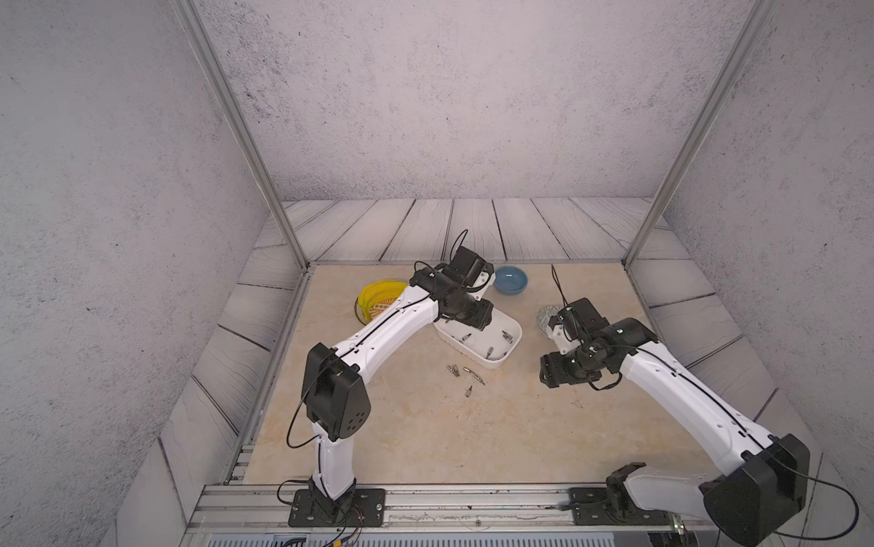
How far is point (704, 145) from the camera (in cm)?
90.8
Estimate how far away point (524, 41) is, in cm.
77.2
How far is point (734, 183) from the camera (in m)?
0.812
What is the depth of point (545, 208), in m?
1.109
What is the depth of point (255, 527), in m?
0.728
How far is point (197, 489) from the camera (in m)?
0.752
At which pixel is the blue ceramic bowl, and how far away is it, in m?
(508, 281), 1.161 m
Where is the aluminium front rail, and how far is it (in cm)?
(415, 517), 73.6 cm
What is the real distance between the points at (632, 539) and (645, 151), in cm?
94.7
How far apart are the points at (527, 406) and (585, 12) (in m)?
0.911
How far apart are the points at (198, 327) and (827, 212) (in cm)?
124.2
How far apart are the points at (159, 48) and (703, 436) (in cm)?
111.8
